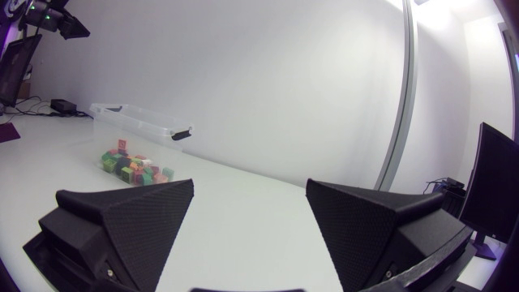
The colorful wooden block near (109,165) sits 391 millimetres from the camera.
